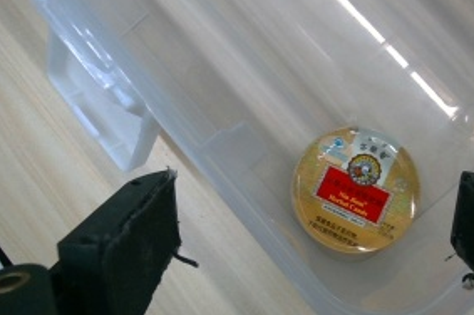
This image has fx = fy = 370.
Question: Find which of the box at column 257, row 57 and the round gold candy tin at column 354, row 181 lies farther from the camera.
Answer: The box.

